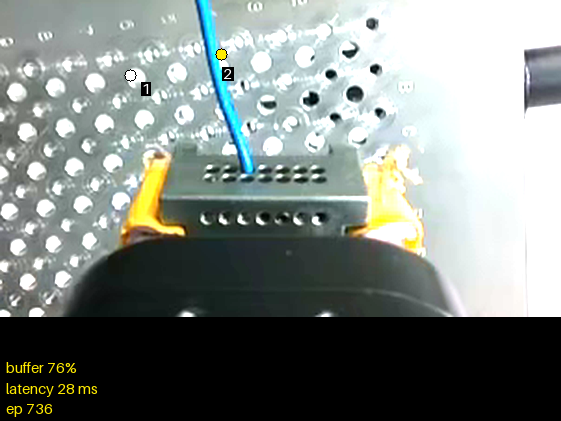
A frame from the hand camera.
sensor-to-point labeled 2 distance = 25.5 centimetres
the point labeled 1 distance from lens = 26.1 centimetres
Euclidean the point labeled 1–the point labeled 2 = 4.5 centimetres
